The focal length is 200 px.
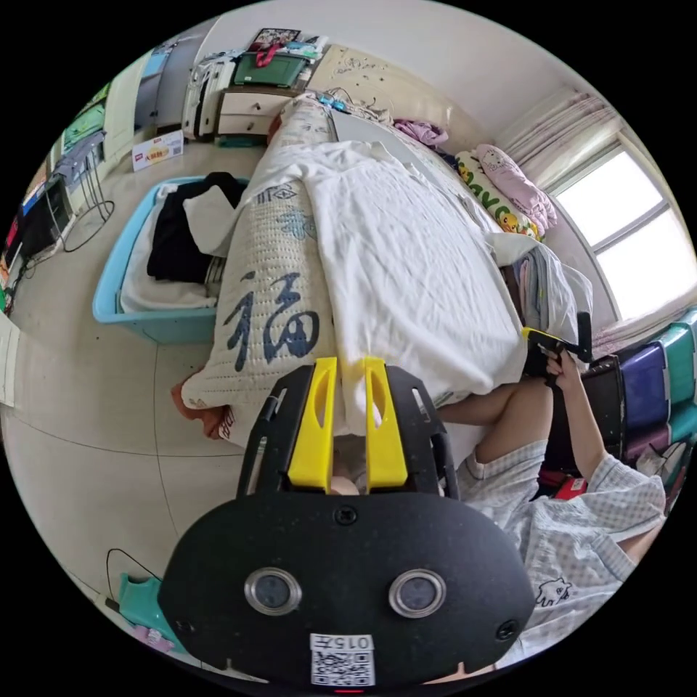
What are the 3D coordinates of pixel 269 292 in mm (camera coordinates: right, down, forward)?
(-84, -64, 196)

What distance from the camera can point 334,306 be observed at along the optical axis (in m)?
0.203

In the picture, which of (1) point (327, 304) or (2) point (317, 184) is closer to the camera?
(1) point (327, 304)

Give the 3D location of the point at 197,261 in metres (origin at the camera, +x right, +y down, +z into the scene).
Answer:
(-0.374, -0.227, 0.382)

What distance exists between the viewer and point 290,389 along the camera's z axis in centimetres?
9.6

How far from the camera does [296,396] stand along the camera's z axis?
92 mm

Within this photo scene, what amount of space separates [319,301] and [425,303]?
15.1cm

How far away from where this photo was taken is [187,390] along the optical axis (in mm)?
202

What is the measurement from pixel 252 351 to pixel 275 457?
0.455 feet

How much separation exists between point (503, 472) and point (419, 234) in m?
0.580

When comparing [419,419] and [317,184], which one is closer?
[419,419]

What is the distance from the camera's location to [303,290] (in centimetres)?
20.6

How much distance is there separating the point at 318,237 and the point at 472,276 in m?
0.346

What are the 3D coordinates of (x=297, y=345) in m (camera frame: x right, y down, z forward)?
(-0.050, -0.009, 0.189)

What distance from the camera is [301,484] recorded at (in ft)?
0.198

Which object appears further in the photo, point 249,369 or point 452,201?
point 452,201

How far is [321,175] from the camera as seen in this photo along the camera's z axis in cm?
28.4

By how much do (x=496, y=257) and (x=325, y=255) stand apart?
702mm

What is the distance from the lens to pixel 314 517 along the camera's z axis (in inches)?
1.76

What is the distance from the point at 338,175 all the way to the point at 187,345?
654 millimetres

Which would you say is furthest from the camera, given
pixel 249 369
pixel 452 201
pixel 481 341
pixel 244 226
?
pixel 452 201

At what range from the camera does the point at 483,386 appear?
0.339 m

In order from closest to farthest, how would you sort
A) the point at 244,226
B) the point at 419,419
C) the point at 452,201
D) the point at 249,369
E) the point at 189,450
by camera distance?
the point at 419,419 → the point at 249,369 → the point at 244,226 → the point at 189,450 → the point at 452,201
